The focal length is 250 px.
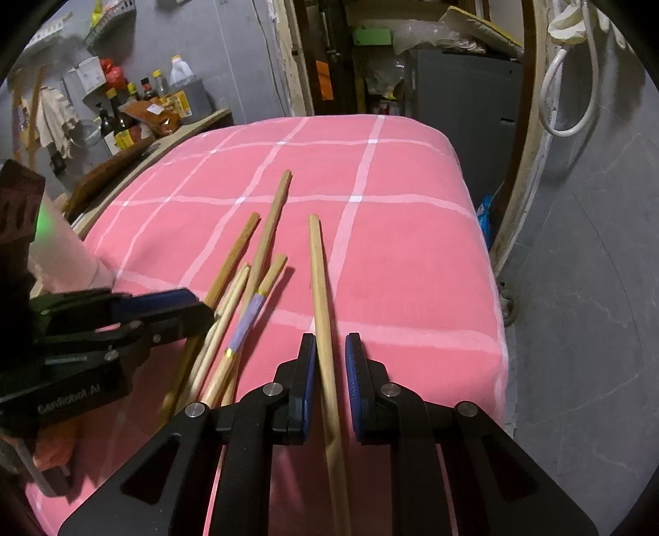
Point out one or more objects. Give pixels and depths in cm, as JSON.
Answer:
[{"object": "pink checked cloth", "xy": [412, 256], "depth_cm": 14.8}]

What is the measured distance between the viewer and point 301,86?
22.44 inches

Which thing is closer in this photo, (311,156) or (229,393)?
(229,393)

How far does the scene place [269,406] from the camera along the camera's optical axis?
0.236 feet

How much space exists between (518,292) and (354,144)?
0.922 m

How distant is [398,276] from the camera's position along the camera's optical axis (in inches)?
5.59

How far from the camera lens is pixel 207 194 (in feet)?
0.763

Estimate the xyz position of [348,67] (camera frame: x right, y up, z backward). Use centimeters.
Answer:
(11.8, 116.4, -106.7)

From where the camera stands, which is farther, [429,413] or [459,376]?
[459,376]

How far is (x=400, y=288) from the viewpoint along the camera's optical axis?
5.40 inches

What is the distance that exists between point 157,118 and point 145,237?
639 mm

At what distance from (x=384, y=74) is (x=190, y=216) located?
1.834 m

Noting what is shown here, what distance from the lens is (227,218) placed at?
20.3cm

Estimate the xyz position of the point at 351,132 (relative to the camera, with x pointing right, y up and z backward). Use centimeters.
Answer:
(2.9, 16.9, -26.5)

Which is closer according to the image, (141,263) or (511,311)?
(141,263)

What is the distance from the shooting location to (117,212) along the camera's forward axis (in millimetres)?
260

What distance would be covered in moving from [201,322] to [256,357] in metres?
0.038

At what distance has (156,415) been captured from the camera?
0.105 meters
